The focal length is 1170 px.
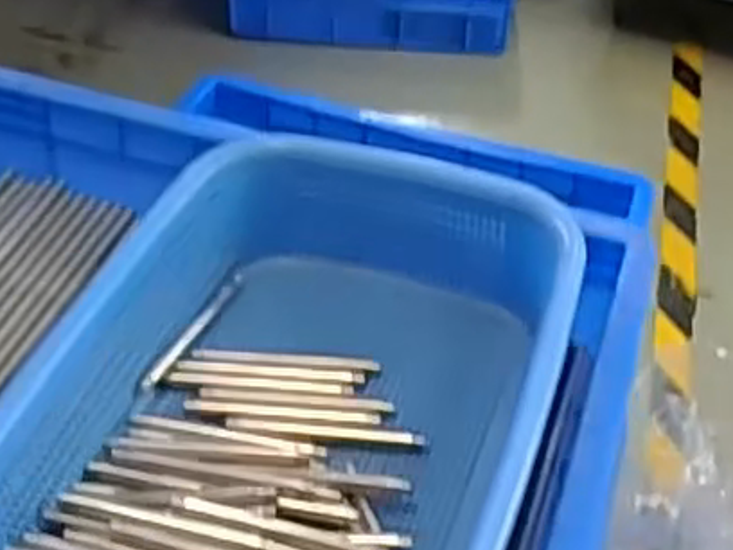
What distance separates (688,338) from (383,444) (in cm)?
75.9

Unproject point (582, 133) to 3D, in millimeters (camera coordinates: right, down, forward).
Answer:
(276, -180, 1472)

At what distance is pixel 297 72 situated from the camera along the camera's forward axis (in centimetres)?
157.0

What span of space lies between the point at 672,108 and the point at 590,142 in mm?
158

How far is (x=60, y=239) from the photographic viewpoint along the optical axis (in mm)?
647

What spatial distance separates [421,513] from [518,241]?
146 mm

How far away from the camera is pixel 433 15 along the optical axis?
1.57 metres

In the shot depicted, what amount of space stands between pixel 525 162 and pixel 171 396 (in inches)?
18.69

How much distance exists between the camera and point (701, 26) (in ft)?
5.30

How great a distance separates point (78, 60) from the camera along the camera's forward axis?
1537 millimetres

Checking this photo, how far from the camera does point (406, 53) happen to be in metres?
1.60

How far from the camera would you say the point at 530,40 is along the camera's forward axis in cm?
164.1

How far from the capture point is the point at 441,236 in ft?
1.98

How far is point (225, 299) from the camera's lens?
2.036 ft

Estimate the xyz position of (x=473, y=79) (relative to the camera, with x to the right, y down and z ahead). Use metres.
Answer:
(0.146, -0.266, 1.576)

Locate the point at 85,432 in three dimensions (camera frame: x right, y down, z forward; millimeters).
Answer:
(-125, 69, 533)

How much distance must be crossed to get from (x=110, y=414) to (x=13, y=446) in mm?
72
